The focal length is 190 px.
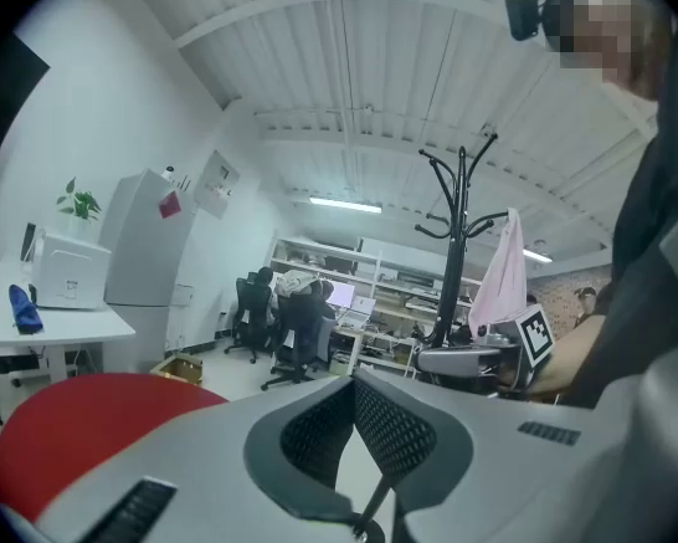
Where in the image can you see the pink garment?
(501, 277)

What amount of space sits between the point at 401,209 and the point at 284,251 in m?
2.235

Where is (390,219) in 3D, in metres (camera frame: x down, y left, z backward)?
(-1.011, -0.978, -3.448)

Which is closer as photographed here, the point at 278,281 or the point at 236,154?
the point at 278,281

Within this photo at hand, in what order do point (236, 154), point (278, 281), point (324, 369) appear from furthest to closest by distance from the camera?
1. point (324, 369)
2. point (236, 154)
3. point (278, 281)

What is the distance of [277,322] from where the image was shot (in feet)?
5.841

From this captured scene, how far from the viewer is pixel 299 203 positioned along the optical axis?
3.894 m

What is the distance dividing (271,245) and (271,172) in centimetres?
118.0

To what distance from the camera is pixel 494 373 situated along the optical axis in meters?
0.155

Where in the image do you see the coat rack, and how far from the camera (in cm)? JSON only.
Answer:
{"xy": [457, 246], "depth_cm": 47.6}

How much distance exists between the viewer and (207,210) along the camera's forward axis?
5.435 feet

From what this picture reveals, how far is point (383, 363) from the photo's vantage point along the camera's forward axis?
8.922ft

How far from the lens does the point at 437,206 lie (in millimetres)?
2787

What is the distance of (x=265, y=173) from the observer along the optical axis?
244.7 cm

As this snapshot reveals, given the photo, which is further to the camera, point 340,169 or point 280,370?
point 340,169

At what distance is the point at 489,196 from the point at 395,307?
7.119 ft

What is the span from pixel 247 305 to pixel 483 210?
3.600m

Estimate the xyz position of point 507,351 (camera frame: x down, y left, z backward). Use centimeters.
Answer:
(8.9, -19.0, -15.4)

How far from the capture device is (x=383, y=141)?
5.971ft
